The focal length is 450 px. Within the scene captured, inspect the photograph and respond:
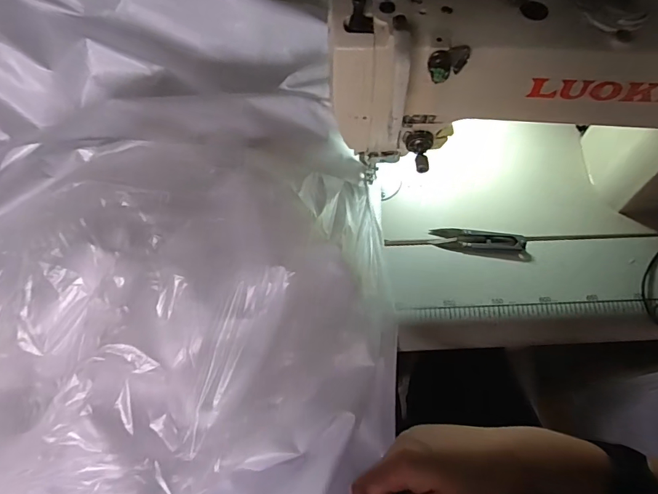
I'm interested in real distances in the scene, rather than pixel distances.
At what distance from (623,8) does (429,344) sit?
1.087ft

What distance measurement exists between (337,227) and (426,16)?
19.4 cm

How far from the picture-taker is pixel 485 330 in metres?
0.458

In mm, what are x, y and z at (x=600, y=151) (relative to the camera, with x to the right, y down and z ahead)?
(322, -113, 502)

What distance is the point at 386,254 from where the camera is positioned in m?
0.467

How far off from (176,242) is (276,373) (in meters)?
0.140

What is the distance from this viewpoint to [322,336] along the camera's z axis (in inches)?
15.78

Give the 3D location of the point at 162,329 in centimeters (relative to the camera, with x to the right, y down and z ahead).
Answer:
(-12.6, 6.3, 35.4)

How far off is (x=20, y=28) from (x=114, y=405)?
1.216 ft

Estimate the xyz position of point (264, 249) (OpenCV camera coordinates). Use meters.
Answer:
(-0.052, 0.002, 0.375)

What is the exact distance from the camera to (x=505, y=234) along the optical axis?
0.481 meters

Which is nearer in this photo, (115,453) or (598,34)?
(598,34)

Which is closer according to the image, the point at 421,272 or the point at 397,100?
the point at 397,100

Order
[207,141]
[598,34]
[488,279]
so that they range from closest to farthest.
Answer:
[598,34] → [207,141] → [488,279]

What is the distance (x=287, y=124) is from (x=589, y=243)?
35.5cm

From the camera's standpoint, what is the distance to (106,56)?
488 mm

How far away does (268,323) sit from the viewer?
38.3cm

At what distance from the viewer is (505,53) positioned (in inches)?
12.36

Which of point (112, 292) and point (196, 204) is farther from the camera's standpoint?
point (196, 204)

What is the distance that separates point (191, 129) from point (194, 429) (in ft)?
0.872

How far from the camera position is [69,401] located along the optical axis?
0.344m

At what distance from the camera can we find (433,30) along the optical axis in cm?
30.9

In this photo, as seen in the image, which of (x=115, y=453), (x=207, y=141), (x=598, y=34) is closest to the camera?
(x=598, y=34)
